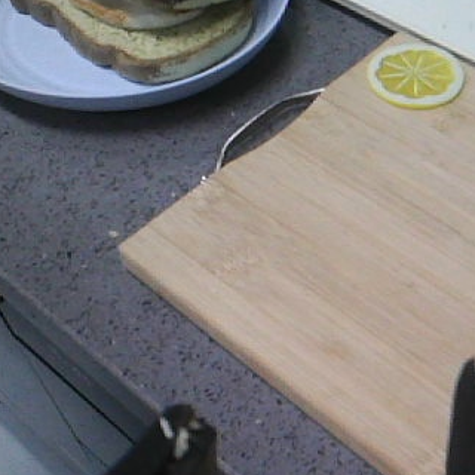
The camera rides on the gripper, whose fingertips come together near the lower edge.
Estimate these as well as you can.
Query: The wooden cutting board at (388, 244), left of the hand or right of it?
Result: right
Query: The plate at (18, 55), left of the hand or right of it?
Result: left
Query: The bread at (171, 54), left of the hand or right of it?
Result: left
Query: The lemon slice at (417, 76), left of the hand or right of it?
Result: right
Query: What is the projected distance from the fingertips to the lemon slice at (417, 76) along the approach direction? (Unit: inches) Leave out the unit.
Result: 13.8
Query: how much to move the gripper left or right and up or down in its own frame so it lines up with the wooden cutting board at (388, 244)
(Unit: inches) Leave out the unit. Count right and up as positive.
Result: 1.3, -2.1
